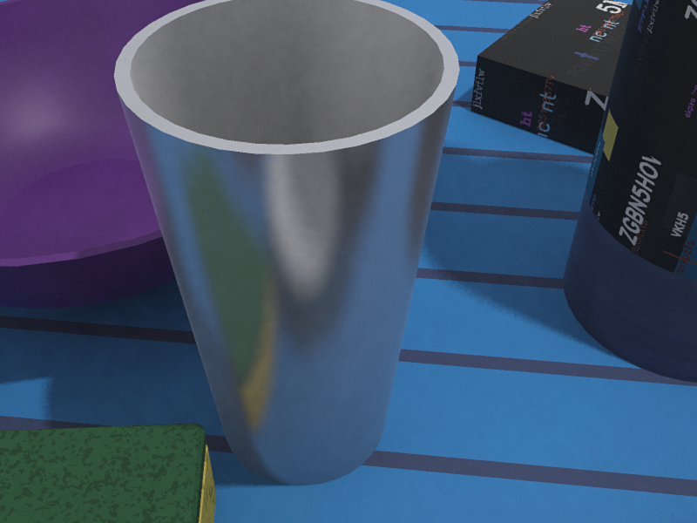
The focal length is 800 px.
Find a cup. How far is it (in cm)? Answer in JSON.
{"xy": [295, 217], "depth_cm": 14.5}
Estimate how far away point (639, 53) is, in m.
0.208
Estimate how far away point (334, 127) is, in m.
0.201
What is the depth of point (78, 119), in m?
0.333
